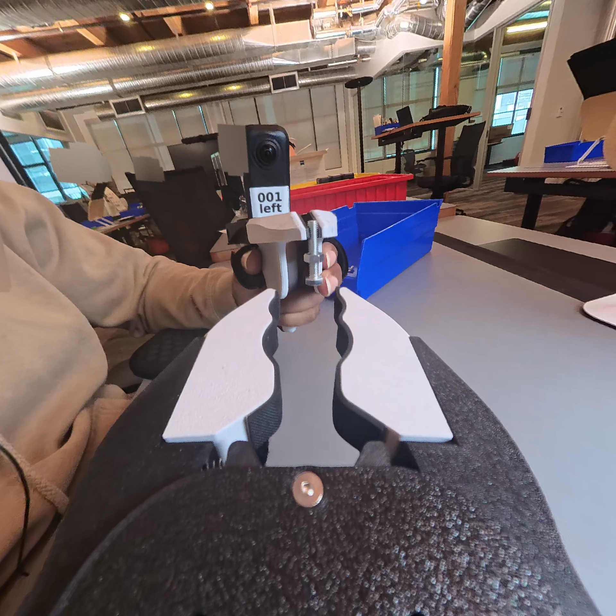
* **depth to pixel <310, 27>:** 4.19 m
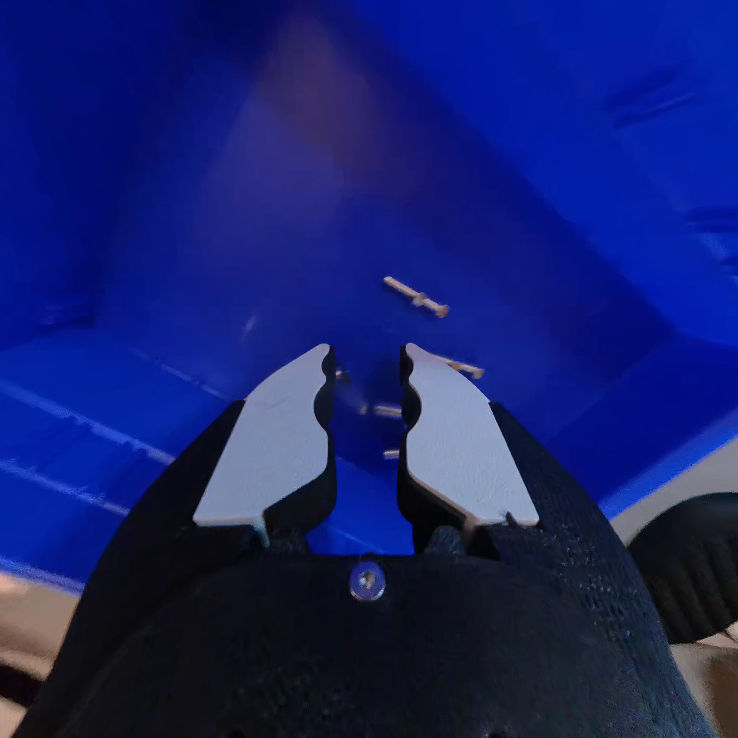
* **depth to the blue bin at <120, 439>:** 0.13 m
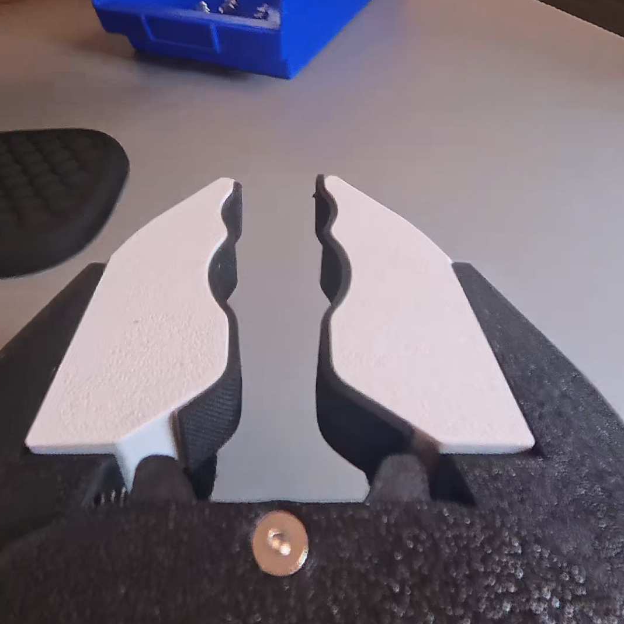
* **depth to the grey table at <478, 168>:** 0.28 m
